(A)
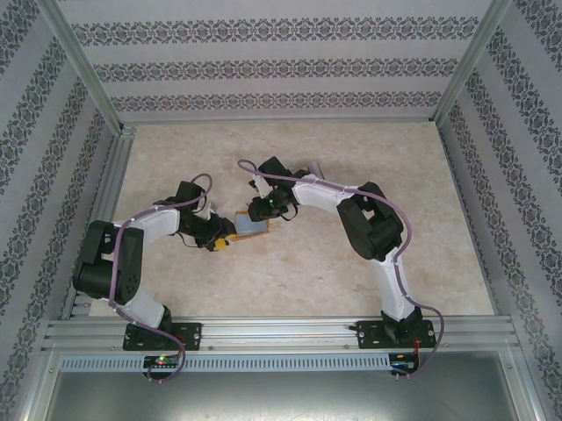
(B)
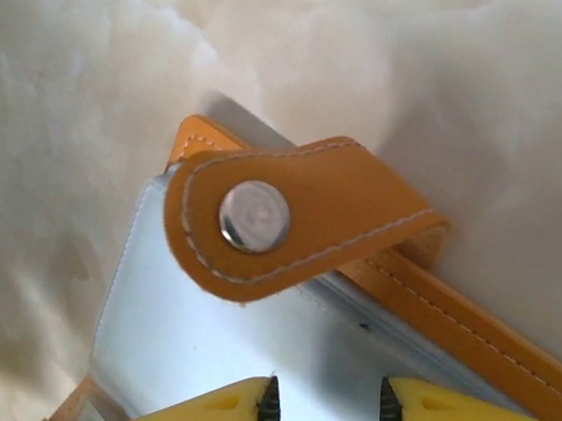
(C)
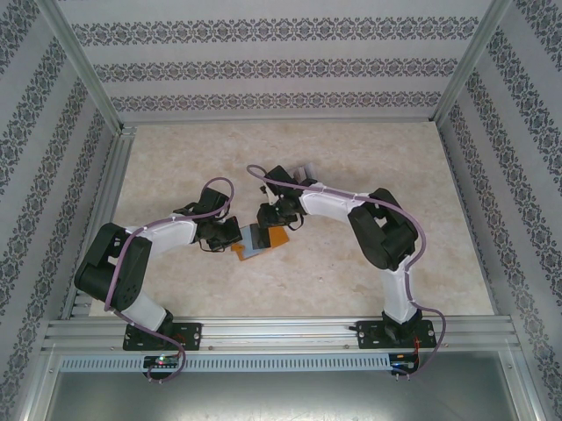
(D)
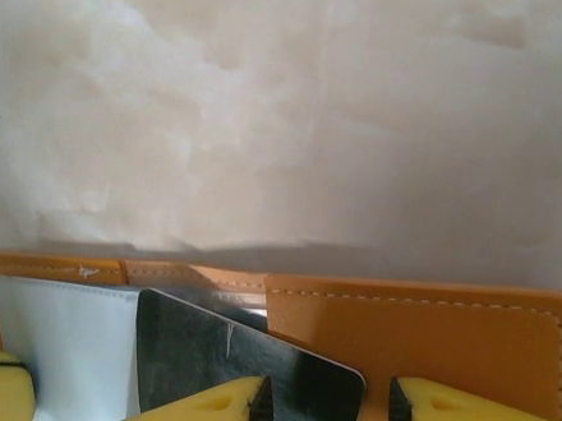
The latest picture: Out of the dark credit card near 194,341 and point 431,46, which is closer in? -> Point 431,46 is closest.
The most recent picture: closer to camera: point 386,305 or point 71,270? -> Point 386,305 is closer.
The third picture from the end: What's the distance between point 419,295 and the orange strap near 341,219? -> roughly 0.9 in
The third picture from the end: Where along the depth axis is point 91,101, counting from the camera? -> About 5.5 in.
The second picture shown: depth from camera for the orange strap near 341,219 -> That's 3.1 in.
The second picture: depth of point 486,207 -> It's 3.4 in away.
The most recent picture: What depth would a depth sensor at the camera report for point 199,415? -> Depth: 3.0 in.
